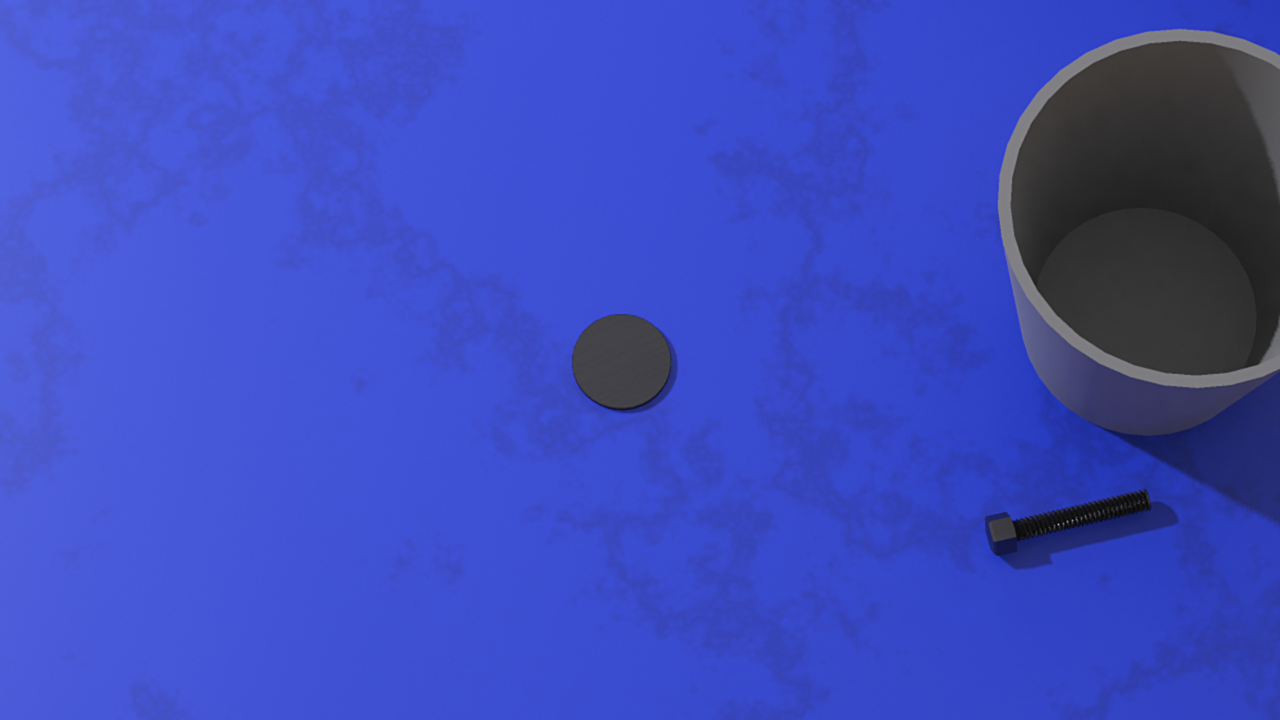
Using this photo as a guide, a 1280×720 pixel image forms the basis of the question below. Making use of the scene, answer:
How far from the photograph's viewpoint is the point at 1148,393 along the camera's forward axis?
3.152ft

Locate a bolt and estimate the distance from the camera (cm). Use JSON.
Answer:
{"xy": [1058, 520], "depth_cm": 101.5}

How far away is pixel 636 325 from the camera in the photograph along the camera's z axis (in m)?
1.035

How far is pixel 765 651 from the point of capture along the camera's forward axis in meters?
1.011

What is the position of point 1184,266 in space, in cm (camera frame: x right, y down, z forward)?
(14.1, -2.4, 103.9)

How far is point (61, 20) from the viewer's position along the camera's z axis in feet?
3.484

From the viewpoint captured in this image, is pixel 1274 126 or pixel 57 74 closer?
pixel 1274 126

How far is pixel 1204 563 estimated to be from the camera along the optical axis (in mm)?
1019

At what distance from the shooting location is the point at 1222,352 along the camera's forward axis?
3.386 feet

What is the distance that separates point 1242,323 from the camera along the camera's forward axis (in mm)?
1034

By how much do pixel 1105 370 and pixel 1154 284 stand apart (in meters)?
0.092

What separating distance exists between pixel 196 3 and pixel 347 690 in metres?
0.191

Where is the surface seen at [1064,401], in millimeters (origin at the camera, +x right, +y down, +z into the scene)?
(109, 11, 1026)

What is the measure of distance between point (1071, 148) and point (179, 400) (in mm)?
236

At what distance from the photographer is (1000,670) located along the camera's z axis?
39.78 inches

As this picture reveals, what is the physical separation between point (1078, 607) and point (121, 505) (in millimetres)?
244

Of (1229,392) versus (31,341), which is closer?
(1229,392)
